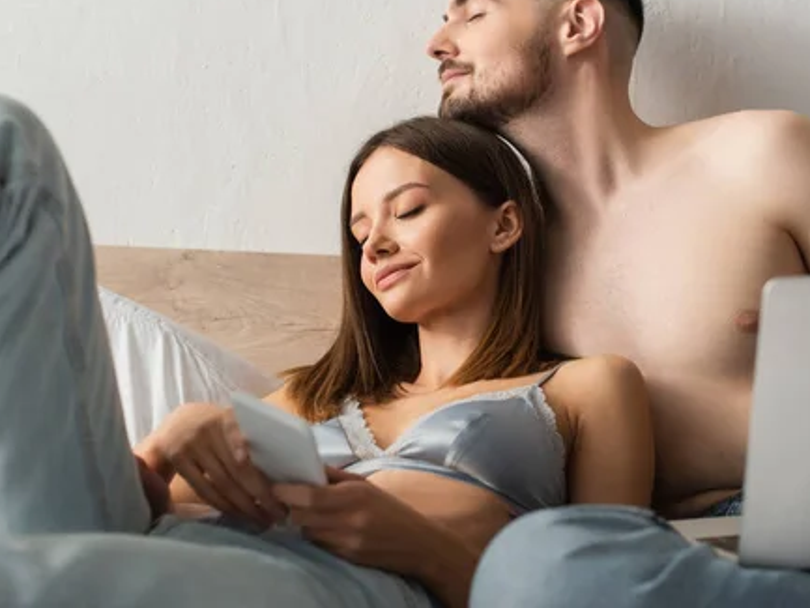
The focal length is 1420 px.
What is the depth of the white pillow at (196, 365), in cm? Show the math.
Edge pixels: (100, 286), (155, 428)
Actual size ≈ 17.7 cm
Size in pixels = sqrt((155 - 100)^2 + (428 - 286)^2) = 152 px
Depth = focal length * actual size / size in pixels = 1420 * 17.7 / 152 = 165.4 cm
